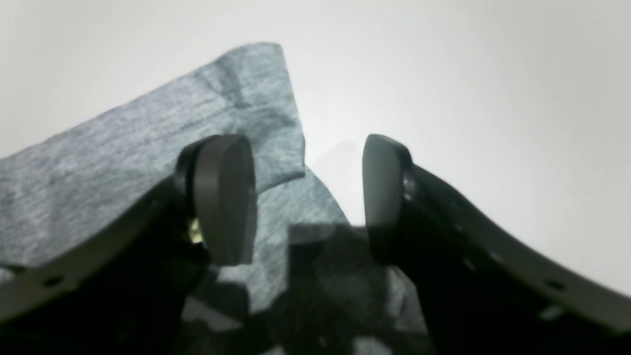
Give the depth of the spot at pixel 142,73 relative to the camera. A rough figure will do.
0.13 meters
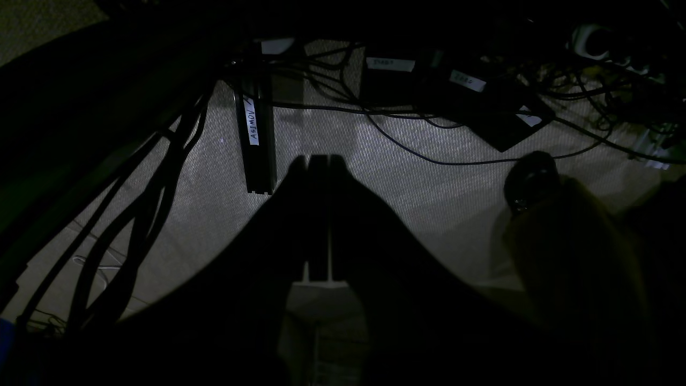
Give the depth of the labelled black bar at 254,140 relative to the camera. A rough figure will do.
0.63 meters
